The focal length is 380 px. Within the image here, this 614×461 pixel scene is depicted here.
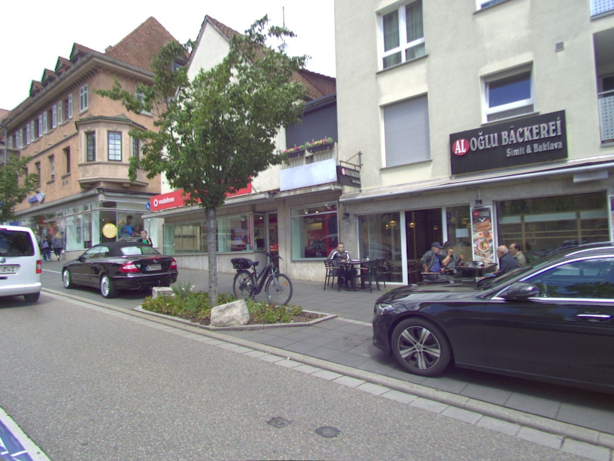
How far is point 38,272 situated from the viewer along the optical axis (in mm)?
8058

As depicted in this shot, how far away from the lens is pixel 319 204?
12.6 metres

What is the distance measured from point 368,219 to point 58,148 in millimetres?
20829

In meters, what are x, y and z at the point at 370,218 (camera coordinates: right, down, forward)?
(2.04, -0.37, 12.34)

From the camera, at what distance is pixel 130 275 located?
9.26 m

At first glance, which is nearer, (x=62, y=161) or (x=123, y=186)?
(x=123, y=186)

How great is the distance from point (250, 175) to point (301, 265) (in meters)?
5.67

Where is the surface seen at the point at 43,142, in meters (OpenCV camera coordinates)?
(-17.37, -5.66, 24.58)

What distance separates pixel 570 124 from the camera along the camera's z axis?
27.5 feet

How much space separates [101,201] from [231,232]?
8355 millimetres

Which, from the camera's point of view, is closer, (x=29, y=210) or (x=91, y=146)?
(x=91, y=146)

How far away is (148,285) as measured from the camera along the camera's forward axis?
955 centimetres

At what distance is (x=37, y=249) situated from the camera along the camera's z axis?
815 cm

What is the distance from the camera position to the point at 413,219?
1561 centimetres

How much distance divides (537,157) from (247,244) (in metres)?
11.0

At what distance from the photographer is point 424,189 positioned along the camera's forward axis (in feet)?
32.6

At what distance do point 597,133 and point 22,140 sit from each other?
33.1m

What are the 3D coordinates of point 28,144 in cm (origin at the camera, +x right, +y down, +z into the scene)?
(-1972, -590, 2631)

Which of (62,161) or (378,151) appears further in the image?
(62,161)

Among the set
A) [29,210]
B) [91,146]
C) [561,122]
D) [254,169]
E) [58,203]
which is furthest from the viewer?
[29,210]

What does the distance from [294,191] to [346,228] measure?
8.51ft

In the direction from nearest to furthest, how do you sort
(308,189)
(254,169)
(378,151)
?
(254,169) → (378,151) → (308,189)

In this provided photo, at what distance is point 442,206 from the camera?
1017 centimetres
